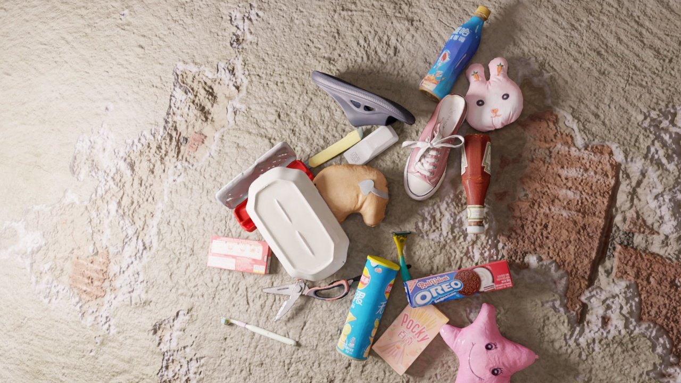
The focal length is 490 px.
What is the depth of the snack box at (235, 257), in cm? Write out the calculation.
Edge pixels: (208, 251), (270, 259)
Real size across the view ≈ 14.8 cm
Size in the image = √((270 - 208)² + (259 - 251)²) = 63 px
Depth = focal length × real size / size in the image = 490 × 14.8 / 63 = 115.1 cm
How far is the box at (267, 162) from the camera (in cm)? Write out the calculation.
Edge pixels: (235, 218), (302, 161)
Real size across the view ≈ 19.6 cm
Size in the image = √((302 - 235)² + (218 - 161)²) = 88 px
Depth = focal length × real size / size in the image = 490 × 19.6 / 88 = 109.1 cm
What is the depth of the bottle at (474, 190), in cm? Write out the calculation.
Edge pixels: (476, 133), (476, 233)
Real size across the view ≈ 20.9 cm
Size in the image = 233 - 133 = 100 px
Depth = focal length × real size / size in the image = 490 × 20.9 / 100 = 102.4 cm
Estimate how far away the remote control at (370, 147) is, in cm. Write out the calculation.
Edge pixels: (348, 162), (394, 129)
Real size across the view ≈ 12.8 cm
Size in the image = √((394 - 348)² + (162 - 129)²) = 57 px
Depth = focal length × real size / size in the image = 490 × 12.8 / 57 = 110.0 cm
